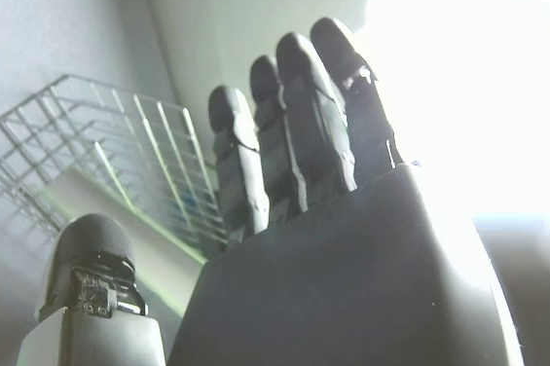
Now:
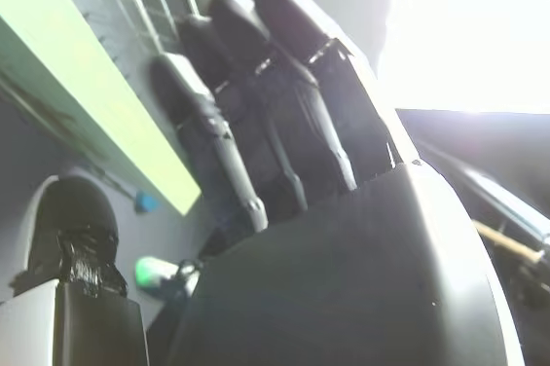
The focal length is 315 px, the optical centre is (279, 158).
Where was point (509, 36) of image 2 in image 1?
[447, 155]
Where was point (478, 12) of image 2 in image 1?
[419, 139]
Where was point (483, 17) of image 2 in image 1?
[424, 142]
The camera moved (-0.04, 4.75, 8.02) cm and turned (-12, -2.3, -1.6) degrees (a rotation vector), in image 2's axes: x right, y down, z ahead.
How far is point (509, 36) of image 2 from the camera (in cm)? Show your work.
Same point in image 1: (447, 155)
Lens distortion: small
Without the rotation = (447, 155) rotated by (12, 2.3, 1.6) degrees = (469, 92)
Disparity in y = 92 - 36 = 56 px
Pixels from centre = 92 - 158 = -66 px
Depth = (focal length * move down - pixels from centre * move ahead) / disparity = (315 * 4.75 - (-66) * 8.02) / 56 = (1496.25 - (-529.32)) / 56 = 2025.57 / 56 = 36.2 cm
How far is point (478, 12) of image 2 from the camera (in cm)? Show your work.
Same point in image 1: (419, 139)
Lens distortion: small
Without the rotation = (419, 139) rotated by (12, 2.3, 1.6) degrees = (441, 74)
Disparity in y = 74 - 12 = 62 px
Pixels from centre = 74 - 158 = -84 px
Depth = (focal length * move down - pixels from centre * move ahead) / disparity = (315 * 4.75 - (-84) * 8.02) / 62 = (1496.25 - (-673.68)) / 62 = 2169.93 / 62 = 35.0 cm
